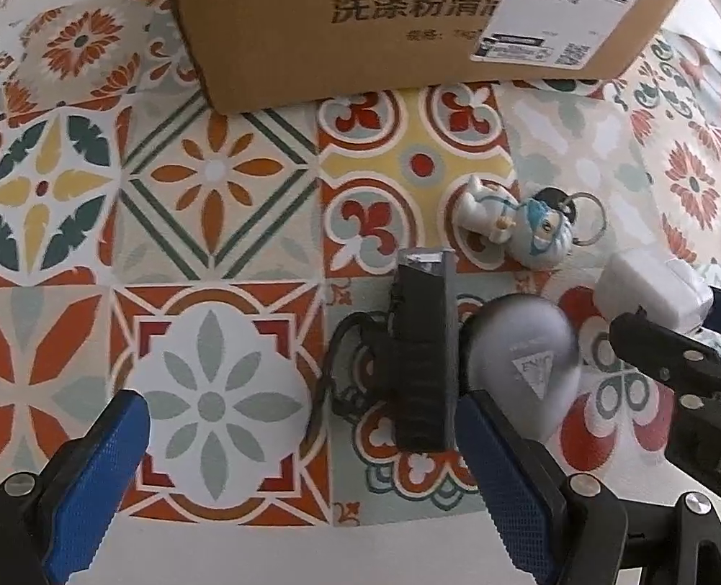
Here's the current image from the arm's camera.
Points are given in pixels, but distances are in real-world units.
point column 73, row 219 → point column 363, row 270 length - 133 mm
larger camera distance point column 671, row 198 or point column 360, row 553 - Point column 671, row 198
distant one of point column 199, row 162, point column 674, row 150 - Point column 674, row 150
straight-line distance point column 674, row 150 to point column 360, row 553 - 278 mm
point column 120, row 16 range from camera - 196 mm
